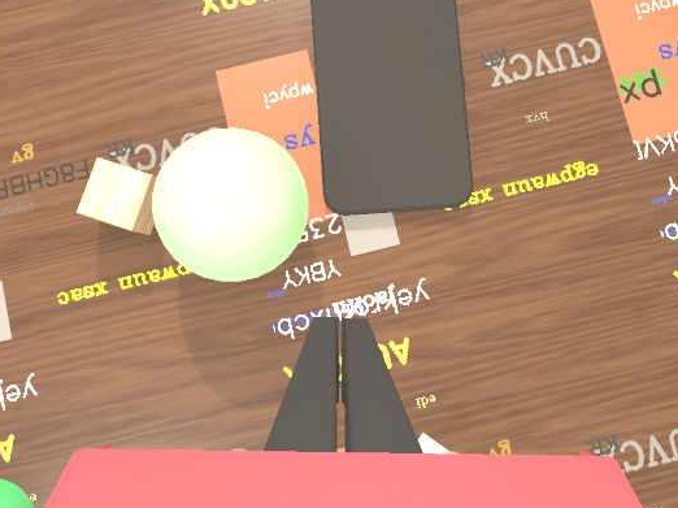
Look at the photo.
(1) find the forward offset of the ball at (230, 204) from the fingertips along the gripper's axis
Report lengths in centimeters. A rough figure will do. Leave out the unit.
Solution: 7
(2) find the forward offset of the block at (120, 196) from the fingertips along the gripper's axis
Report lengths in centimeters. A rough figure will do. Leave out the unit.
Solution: 11
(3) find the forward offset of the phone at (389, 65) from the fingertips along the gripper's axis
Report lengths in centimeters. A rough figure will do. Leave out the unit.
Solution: 16
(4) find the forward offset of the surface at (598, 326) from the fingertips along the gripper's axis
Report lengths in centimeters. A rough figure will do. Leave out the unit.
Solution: 10
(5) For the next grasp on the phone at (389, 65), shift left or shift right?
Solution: right
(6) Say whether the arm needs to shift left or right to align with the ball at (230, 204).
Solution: left
